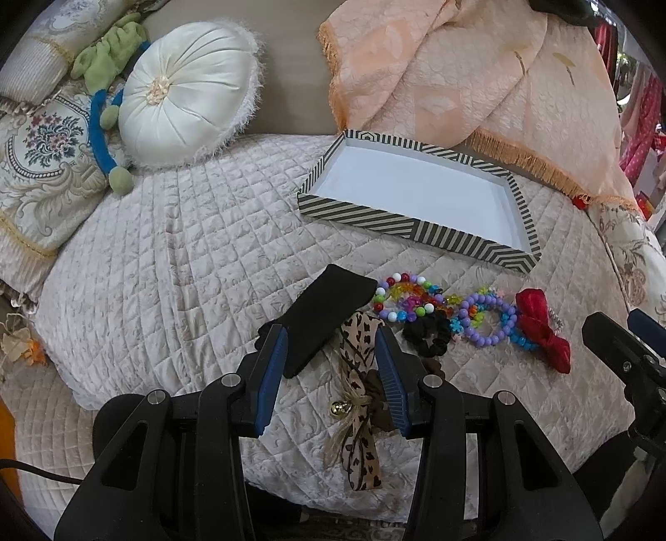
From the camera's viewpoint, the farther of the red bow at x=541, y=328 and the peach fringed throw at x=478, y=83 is the peach fringed throw.
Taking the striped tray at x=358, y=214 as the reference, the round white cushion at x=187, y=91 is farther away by 5 centimetres.
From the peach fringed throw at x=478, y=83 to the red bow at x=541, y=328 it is 45 centimetres.
